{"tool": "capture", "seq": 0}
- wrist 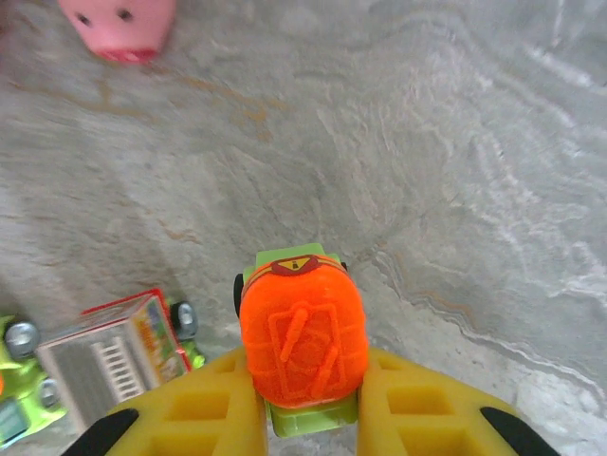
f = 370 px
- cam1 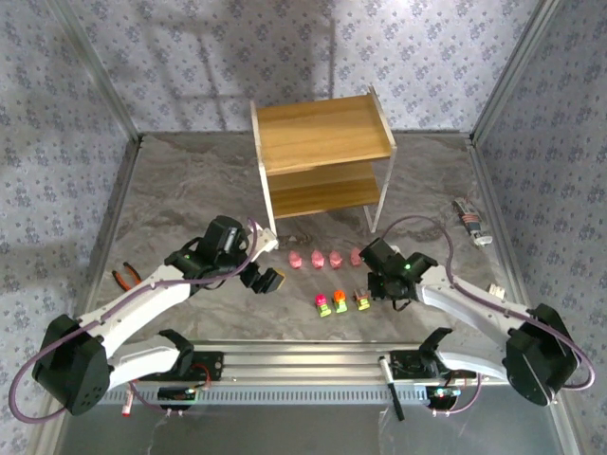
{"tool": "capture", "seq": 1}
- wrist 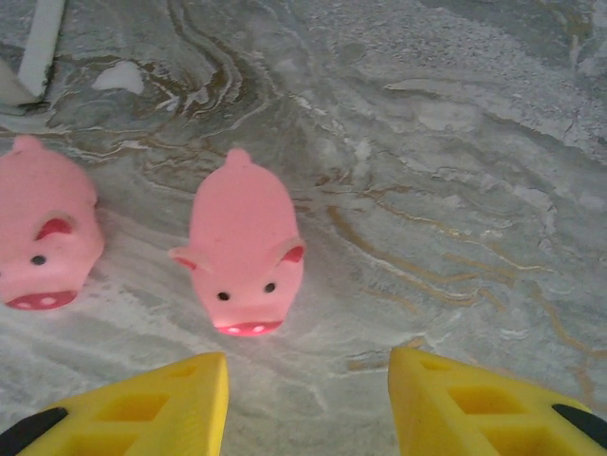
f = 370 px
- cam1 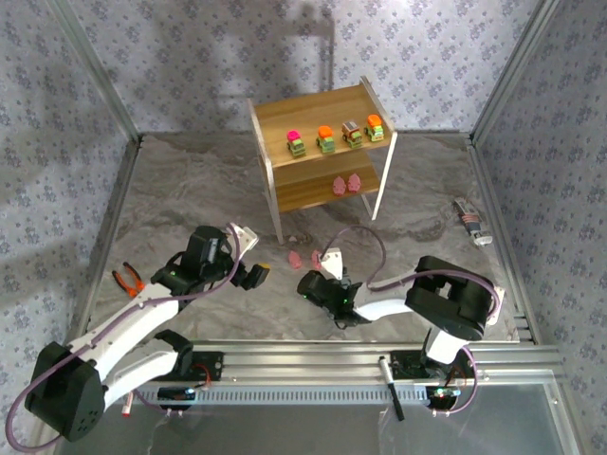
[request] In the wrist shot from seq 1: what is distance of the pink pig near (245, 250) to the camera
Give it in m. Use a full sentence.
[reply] From the lens, the pink pig near (245, 250) is about 0.09 meters away.
